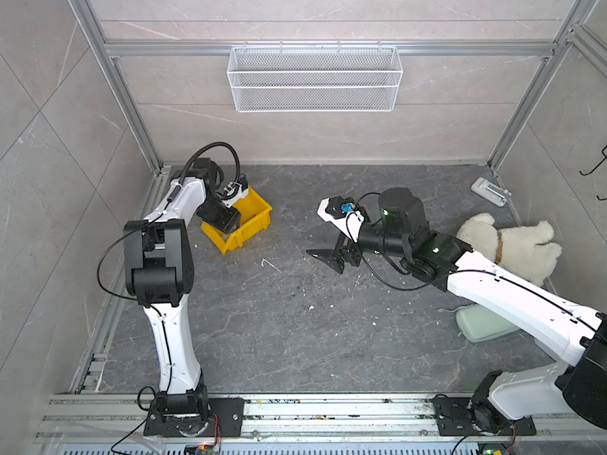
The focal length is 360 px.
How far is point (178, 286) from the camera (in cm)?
56.6
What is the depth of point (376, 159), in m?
1.27
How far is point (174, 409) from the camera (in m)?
0.65
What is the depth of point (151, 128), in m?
1.16
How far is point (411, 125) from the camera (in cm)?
115.4
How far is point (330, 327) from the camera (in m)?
0.88
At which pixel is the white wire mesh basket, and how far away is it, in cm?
(263, 82), 102.9 cm
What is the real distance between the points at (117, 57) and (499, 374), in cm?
115.9
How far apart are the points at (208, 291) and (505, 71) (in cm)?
102.6
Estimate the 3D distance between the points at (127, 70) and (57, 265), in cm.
55.2
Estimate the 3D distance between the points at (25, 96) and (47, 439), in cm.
69.8
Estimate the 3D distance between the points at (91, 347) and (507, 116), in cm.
135.6
